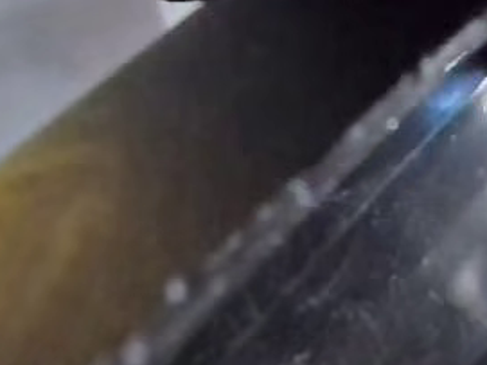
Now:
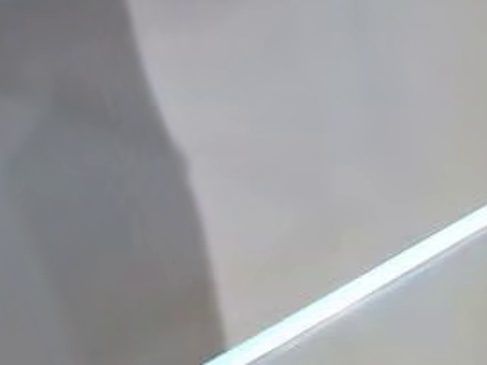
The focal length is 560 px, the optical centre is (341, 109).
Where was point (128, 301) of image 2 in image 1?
hidden
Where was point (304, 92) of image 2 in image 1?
hidden
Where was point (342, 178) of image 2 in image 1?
hidden
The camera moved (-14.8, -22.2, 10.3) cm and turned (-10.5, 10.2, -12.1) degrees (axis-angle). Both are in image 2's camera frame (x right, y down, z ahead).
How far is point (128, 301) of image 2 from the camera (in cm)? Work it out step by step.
Match in image 1: hidden, so can't triangulate
Depth ≈ 72.0 cm
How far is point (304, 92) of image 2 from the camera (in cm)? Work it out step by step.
Match in image 1: hidden, so can't triangulate
Depth ≈ 77.2 cm
